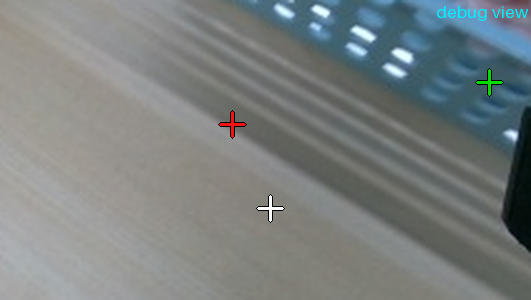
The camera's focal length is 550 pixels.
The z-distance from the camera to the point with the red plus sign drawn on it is 21.8 cm.
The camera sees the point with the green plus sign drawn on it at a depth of 16.9 cm.
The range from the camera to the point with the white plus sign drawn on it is 21.2 cm.
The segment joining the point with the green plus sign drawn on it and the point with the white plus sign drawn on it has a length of 8.8 cm.
